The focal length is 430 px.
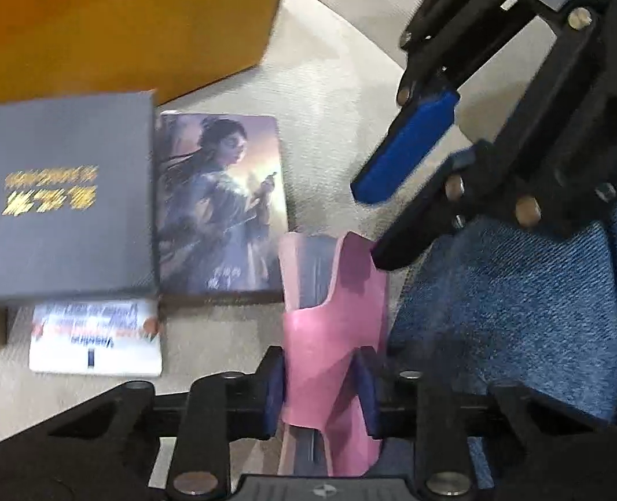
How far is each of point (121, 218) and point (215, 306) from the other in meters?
0.06

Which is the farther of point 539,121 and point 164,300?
point 164,300

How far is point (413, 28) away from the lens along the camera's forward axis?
167 mm

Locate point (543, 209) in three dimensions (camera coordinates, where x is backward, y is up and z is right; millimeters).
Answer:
(-117, 13, 71)

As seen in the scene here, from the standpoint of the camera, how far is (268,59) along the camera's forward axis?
263 mm

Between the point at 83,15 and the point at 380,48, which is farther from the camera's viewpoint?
the point at 380,48

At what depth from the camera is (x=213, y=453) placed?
69 millimetres

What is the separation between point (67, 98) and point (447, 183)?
0.15 metres

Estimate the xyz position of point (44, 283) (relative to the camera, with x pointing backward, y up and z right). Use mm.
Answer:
(-125, -11, -89)

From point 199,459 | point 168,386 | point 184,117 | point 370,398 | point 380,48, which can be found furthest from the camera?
point 380,48

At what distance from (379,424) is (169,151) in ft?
0.51

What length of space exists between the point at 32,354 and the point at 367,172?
0.17 m

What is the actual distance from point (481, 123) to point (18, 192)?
0.29 meters

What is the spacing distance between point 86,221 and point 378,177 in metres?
0.12

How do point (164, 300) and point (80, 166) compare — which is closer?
point (80, 166)

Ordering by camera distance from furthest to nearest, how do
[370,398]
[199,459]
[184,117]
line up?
[184,117] > [370,398] > [199,459]

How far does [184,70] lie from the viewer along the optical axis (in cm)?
20.7

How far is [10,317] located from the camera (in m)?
0.16

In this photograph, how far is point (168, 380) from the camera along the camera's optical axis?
0.17 meters

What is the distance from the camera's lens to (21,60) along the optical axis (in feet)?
0.42

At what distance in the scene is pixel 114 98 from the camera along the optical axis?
0.15m

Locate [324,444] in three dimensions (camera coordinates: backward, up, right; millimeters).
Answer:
(-131, -63, 5)

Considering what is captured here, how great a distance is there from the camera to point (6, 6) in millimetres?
104
